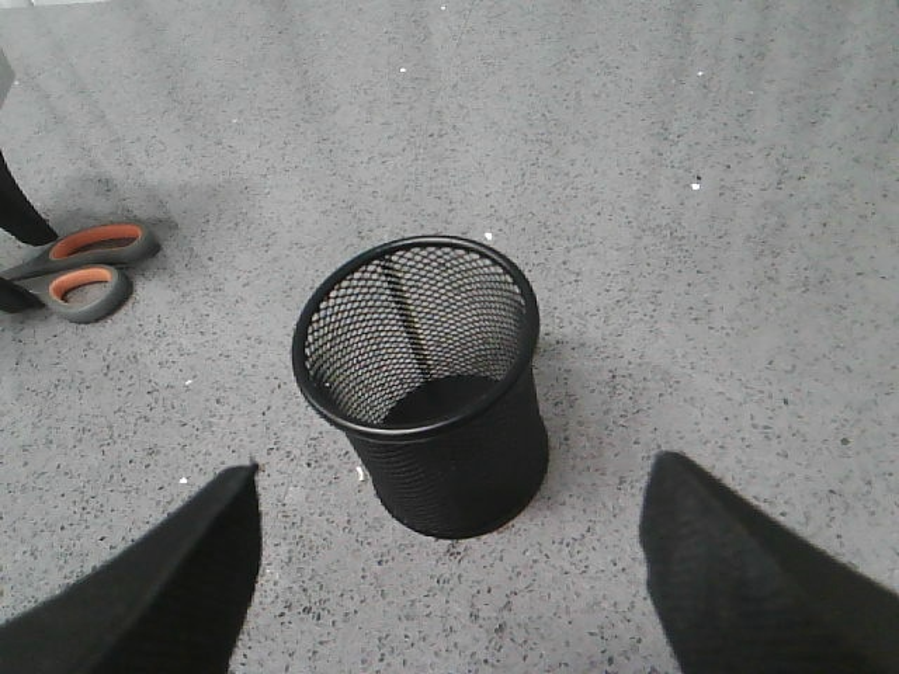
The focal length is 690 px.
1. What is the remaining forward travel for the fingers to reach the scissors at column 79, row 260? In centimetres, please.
32.1
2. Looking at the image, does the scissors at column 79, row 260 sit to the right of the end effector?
No
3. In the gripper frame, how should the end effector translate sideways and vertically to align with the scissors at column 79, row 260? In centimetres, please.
left 22.9, down 4.4
